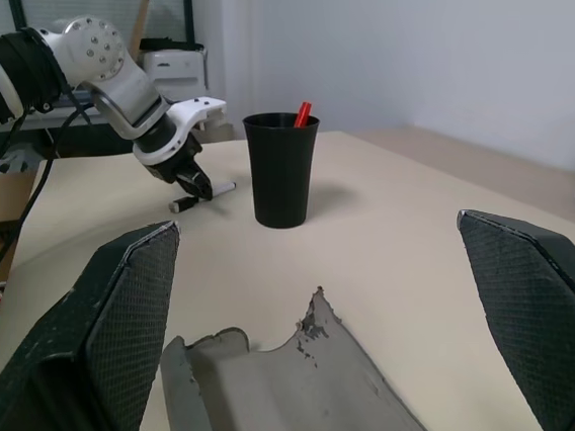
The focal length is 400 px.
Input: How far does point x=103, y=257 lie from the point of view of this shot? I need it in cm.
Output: ~7.3 cm
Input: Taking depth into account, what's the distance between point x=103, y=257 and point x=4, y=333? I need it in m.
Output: ~0.297 m
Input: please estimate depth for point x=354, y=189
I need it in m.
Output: ~0.561 m
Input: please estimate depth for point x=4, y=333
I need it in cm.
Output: ~29.5 cm
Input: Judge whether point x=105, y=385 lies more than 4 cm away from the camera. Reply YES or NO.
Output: YES
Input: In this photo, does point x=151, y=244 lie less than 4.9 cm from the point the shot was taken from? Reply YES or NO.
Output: NO
